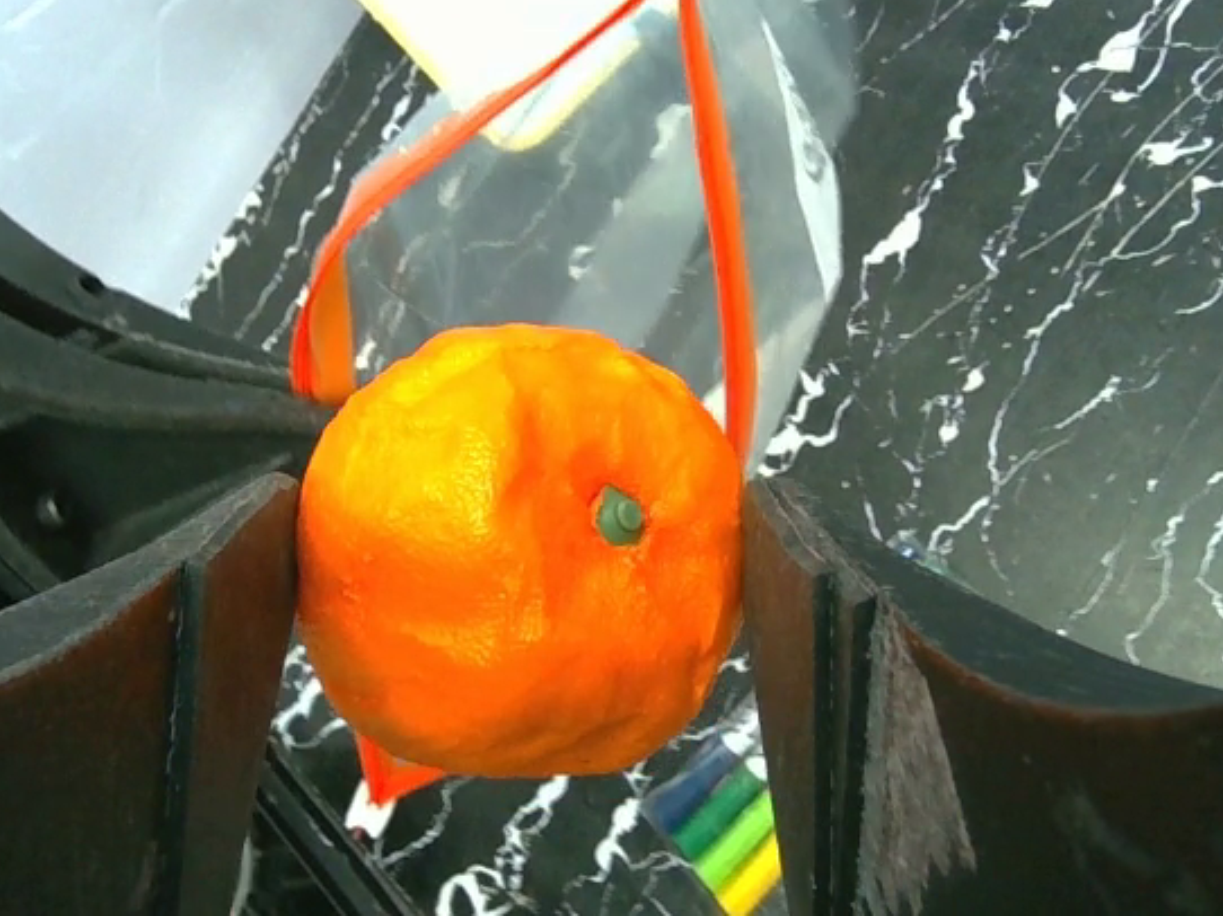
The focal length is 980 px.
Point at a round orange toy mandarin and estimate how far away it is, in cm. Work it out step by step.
Position in the image: (520, 488)
Opposite edges: (520, 326), (520, 774)
Size in pixels = 774 − 326 = 448 px
True size ≈ 6.3 cm
Depth = focal length × true size / size in pixels = 980 × 6.3 / 448 = 13.8 cm
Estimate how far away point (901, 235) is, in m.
0.400
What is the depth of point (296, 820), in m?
0.450
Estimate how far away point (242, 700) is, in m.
0.114
